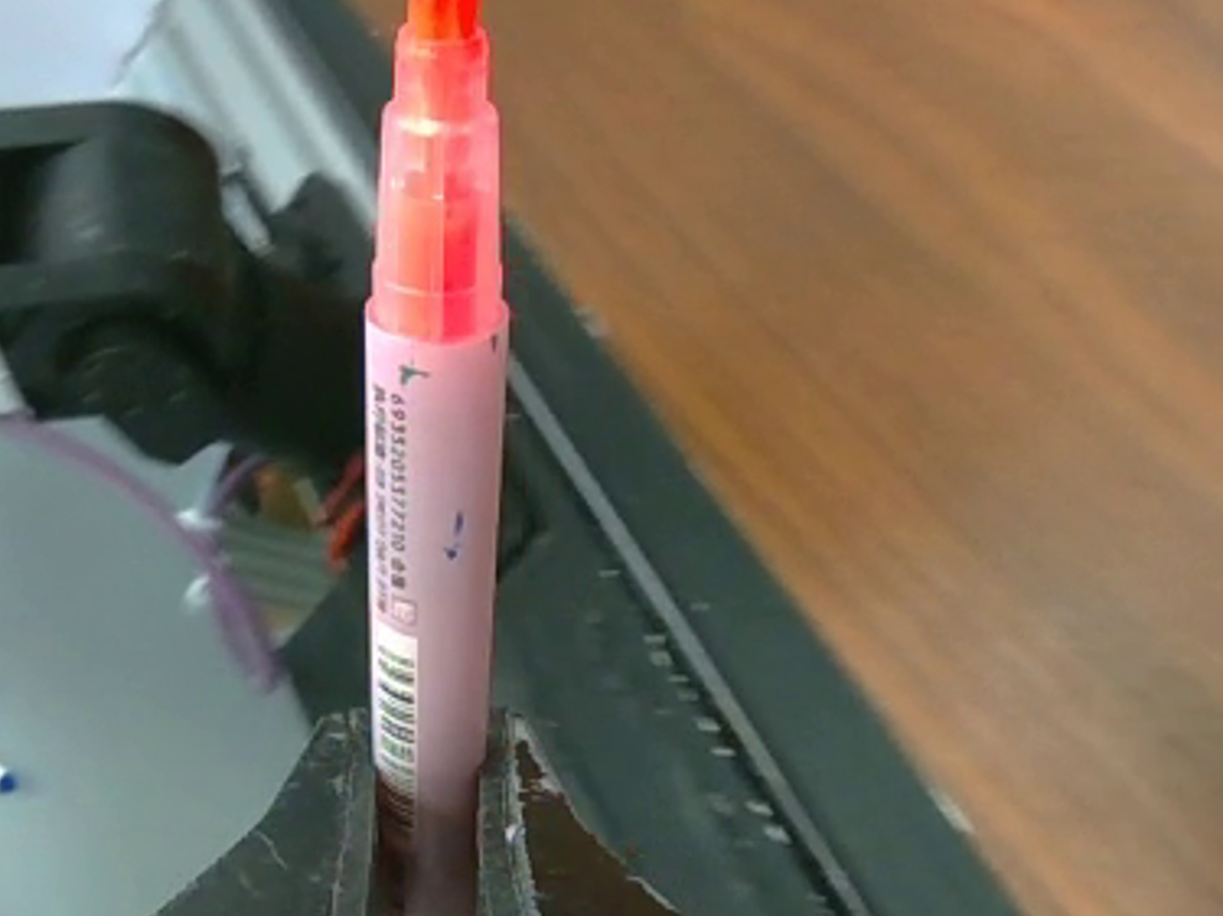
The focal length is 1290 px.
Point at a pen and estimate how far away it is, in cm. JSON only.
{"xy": [435, 311], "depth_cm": 9.4}
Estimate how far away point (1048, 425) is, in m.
0.290
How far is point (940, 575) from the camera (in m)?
0.302
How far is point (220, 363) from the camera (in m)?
0.368
